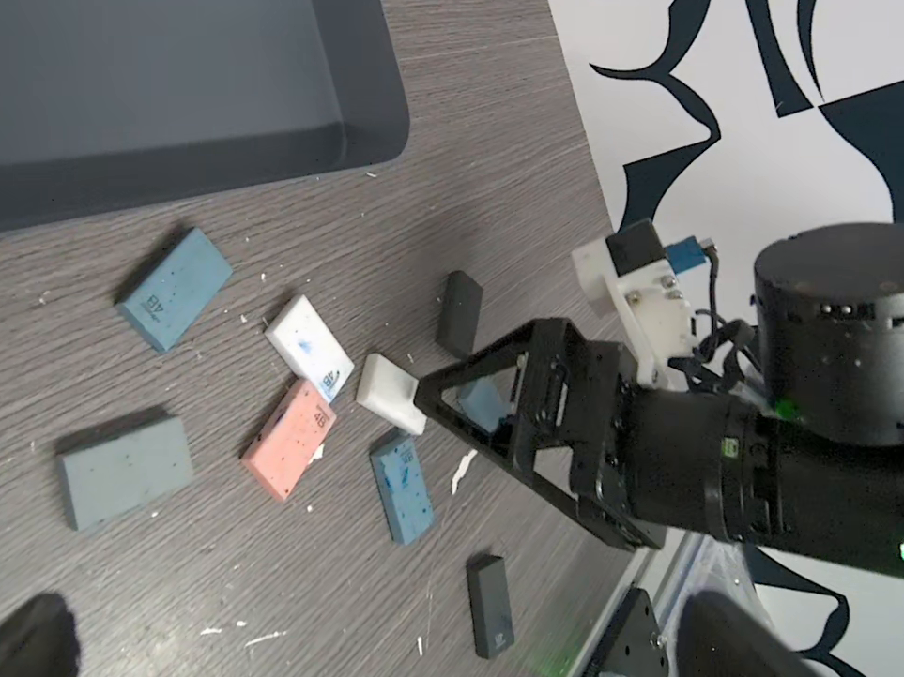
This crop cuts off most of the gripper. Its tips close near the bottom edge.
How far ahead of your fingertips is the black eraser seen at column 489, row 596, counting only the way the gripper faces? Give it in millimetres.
183 mm
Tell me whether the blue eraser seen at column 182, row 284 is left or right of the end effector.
left
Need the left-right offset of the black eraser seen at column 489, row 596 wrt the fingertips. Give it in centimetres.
right 7.2 cm
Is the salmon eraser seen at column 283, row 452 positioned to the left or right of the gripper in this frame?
left
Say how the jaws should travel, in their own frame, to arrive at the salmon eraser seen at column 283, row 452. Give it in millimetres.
left 36 mm, down 101 mm and forward 152 mm
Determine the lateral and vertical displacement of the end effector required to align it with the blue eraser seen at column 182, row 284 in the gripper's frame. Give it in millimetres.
left 74 mm and down 30 mm
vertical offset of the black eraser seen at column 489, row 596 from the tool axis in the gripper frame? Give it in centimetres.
down 22.9 cm
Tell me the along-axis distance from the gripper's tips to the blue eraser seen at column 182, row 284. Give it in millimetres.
165 mm
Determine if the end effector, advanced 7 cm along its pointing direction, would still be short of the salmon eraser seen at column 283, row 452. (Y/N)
Y
